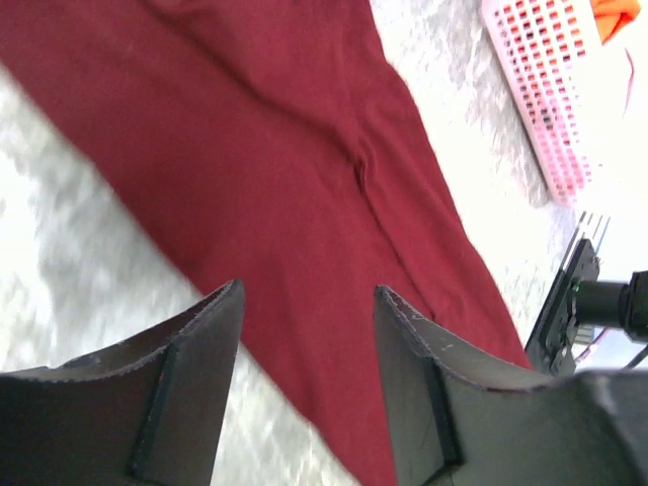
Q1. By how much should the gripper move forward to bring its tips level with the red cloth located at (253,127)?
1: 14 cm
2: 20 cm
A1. 1

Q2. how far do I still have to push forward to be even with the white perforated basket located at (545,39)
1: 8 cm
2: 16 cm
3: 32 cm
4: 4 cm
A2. 3

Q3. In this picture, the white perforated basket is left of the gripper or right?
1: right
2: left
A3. 1

